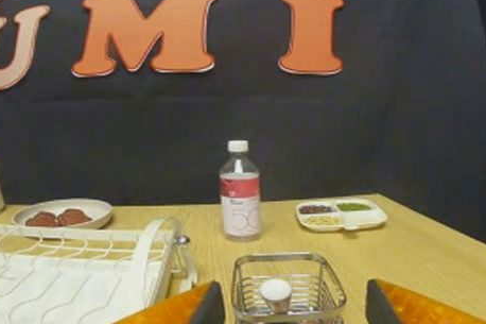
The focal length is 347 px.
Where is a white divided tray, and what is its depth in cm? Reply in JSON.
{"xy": [342, 214], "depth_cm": 61.4}
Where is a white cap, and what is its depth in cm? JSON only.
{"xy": [239, 148], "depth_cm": 50.0}
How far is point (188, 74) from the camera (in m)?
0.72
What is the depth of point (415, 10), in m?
0.79
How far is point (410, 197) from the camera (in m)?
0.84
